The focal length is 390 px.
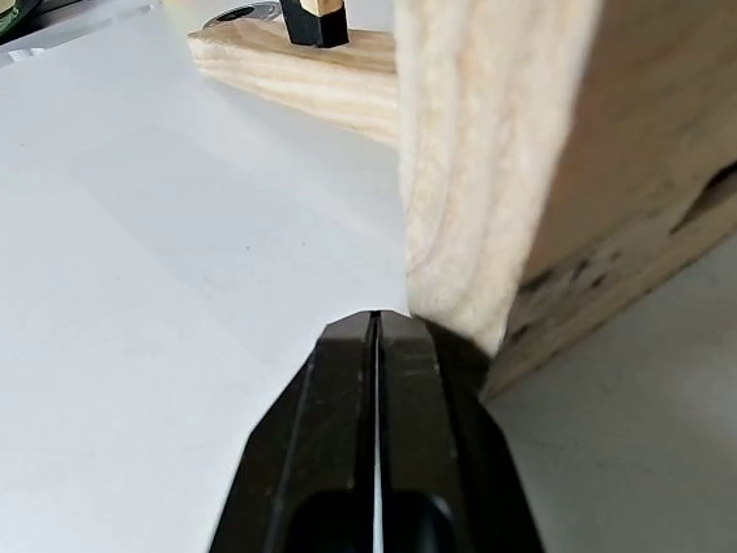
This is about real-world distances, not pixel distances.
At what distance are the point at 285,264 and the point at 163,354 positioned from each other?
42 millimetres

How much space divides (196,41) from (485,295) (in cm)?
24.5

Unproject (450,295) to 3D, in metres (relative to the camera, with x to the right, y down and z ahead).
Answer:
(0.016, 0.004, 0.079)

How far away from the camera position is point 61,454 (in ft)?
0.30

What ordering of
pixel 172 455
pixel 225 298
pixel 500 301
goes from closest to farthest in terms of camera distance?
1. pixel 500 301
2. pixel 172 455
3. pixel 225 298

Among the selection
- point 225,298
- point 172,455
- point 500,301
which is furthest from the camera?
point 225,298

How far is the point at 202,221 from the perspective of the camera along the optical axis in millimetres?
144

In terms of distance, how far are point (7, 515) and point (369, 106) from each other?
0.542 ft

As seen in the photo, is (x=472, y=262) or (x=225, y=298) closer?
(x=472, y=262)

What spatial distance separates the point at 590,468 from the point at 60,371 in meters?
0.13

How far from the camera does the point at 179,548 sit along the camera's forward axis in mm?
75

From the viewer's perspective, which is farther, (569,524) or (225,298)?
(225,298)

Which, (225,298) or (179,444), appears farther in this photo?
(225,298)

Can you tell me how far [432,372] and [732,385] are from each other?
6.9cm

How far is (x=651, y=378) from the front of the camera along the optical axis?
3.44 inches

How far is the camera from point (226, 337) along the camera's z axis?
10.9cm

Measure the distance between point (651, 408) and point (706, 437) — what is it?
1.0cm

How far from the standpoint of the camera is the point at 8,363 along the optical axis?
115mm

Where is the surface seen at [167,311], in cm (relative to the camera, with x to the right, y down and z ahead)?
(-6.0, 1.0, 11.8)

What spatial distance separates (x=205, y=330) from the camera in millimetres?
111

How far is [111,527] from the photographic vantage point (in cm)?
8.0

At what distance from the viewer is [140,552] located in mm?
75

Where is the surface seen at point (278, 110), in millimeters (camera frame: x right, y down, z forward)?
(-44, -81, 199)
